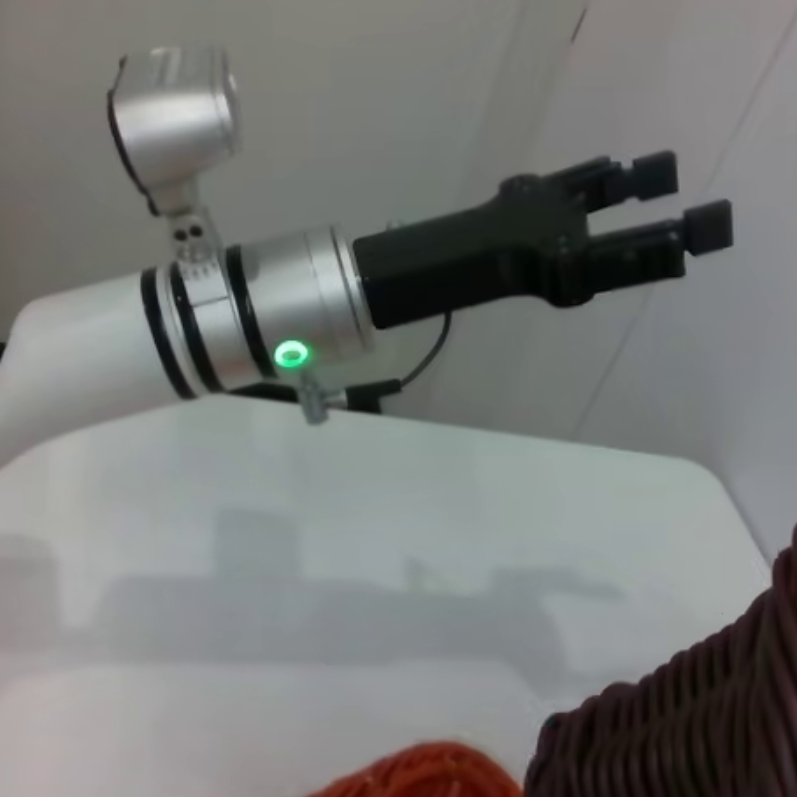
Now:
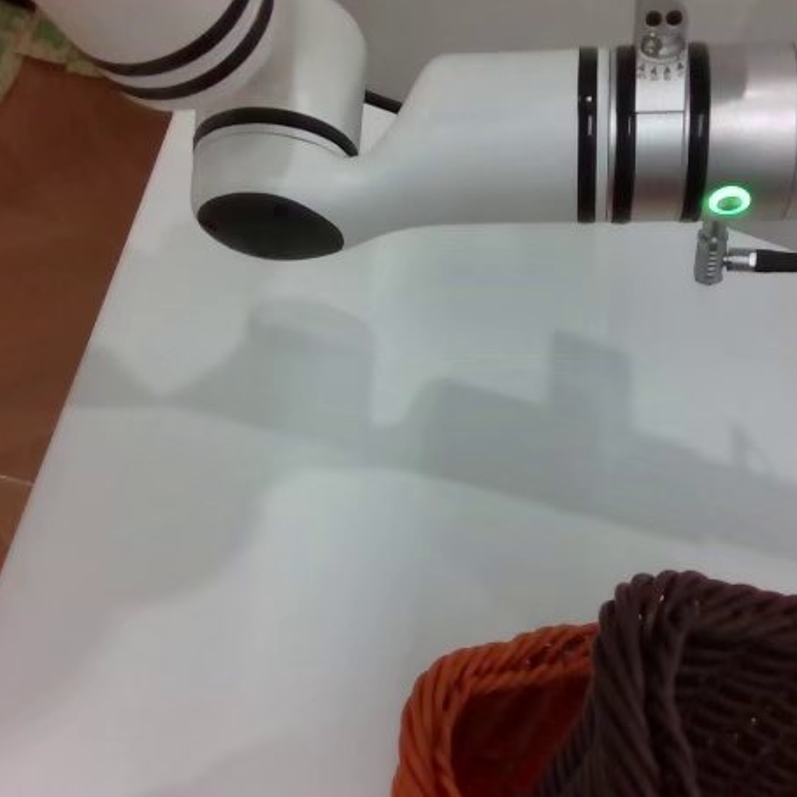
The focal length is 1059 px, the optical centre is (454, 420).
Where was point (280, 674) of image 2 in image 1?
out of view
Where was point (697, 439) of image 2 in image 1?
[374, 576]
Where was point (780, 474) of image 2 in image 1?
[452, 590]
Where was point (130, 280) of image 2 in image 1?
out of view
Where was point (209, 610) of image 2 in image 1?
out of view
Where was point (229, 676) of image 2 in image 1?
out of view
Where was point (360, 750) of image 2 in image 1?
out of view
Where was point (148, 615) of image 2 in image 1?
out of view
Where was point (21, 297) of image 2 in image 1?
out of view
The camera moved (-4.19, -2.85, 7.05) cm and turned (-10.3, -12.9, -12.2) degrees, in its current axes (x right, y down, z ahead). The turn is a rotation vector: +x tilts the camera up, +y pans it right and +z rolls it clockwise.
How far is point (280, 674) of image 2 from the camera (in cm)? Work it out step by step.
Match in image 1: out of view, so can't triangulate
Estimated depth ≈ 42.7 cm
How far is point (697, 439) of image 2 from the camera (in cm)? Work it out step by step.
Match in image 1: (374, 576)
Lens distortion: small
Corrected for the turn = (374, 576) rotated by (10.3, 12.9, 12.2) degrees = (601, 391)
Shift in x = 601 − 697 = -96 px
Pixels from centre = 601 − 454 = 147 px
Depth = (focal length × move right − pixels from centre × move ahead) ÷ shift = (1059 × (-4.19) − 147 × 7.05) ÷ (-96) = (-4437.21 − 1036.35) ÷ (-96) = -5473.56 ÷ (-96) = 57.0 cm
